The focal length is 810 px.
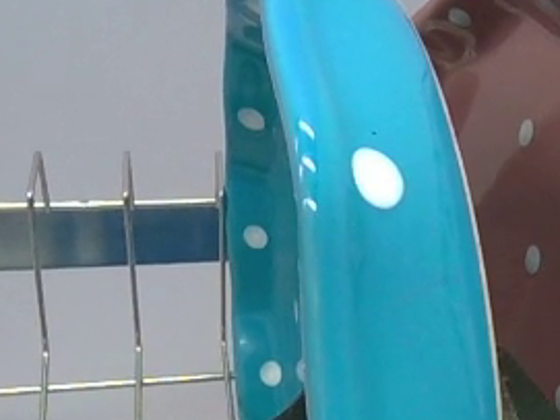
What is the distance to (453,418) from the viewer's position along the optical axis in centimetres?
9.0

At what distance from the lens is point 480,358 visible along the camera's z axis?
0.09 m

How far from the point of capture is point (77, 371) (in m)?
0.57

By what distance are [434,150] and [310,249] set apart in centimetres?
2.2

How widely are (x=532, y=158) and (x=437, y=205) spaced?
0.08m

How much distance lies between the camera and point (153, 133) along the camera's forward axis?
1.558ft

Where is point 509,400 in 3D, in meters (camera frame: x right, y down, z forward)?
(0.032, 0.026, 0.108)

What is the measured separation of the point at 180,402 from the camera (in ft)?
1.93

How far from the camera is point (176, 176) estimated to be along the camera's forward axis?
48.9 cm

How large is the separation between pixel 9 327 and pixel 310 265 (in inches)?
19.78

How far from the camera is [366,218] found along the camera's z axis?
3.67 inches

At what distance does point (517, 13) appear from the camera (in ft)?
0.57

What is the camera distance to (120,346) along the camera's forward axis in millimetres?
560

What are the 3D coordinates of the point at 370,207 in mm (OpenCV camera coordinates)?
(11, 0, 94)

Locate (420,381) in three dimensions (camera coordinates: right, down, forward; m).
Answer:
(0.016, 0.019, 0.090)
